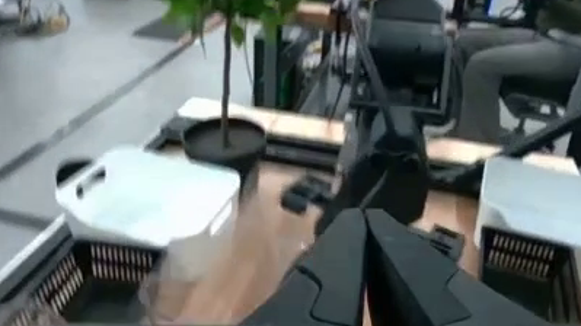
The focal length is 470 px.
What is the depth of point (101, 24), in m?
4.15
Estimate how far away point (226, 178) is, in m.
0.63
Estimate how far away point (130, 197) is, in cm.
66.3
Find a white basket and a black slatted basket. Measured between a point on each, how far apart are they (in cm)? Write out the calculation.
White basket: pixel (565, 210), depth ≈ 66.3 cm
Black slatted basket: pixel (526, 268), depth ≈ 62.5 cm
Difference across the image ≈ 10.2 cm
Depth difference = 66.3 − 62.5 = 3.8 cm
Straight-line distance = √(difference across the image² + depth difference²) = √(10.2² + 3.8²) = 10.9 cm
